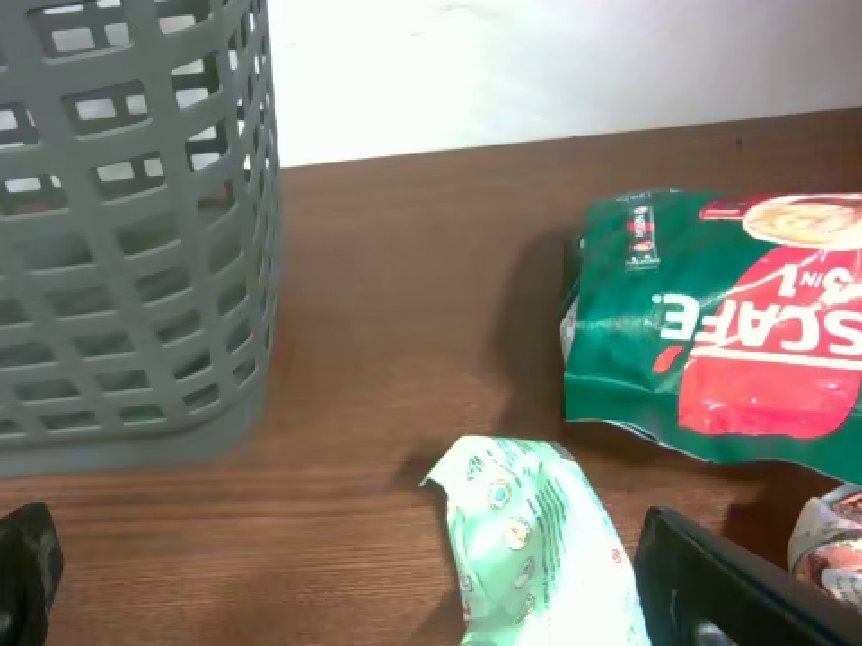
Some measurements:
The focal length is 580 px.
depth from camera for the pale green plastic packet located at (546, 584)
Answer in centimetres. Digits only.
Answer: 19.9
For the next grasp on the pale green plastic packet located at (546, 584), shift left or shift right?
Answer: right
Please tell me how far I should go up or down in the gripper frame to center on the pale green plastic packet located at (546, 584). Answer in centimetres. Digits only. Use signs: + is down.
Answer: 9.3
